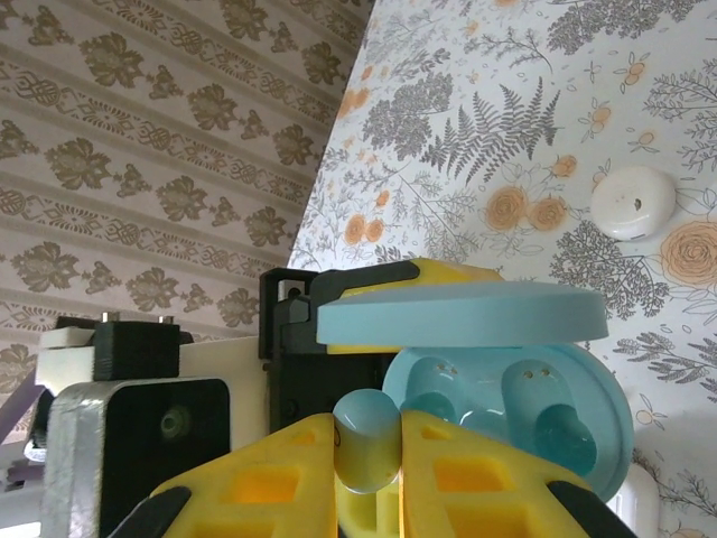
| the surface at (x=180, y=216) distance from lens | 65 centimeters |
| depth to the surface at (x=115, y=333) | 12 centimeters |
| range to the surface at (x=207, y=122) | 64 centimeters |
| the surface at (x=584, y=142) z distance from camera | 33 centimeters |
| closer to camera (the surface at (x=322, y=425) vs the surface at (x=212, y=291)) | the surface at (x=322, y=425) |
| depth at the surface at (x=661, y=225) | 27 centimeters |
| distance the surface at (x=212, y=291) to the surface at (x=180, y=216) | 13 centimeters |
